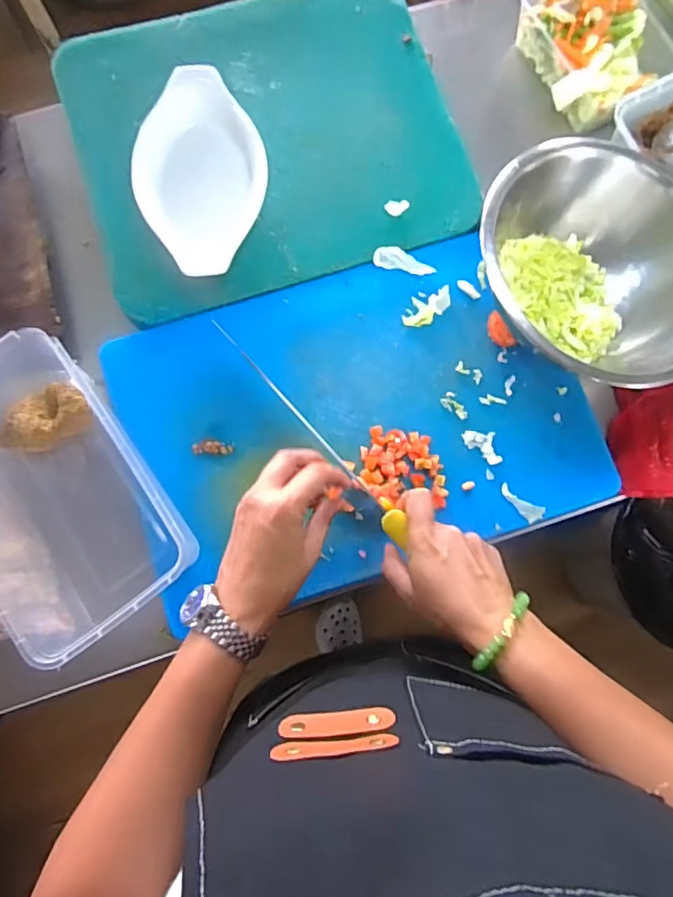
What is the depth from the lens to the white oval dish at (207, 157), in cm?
56.2
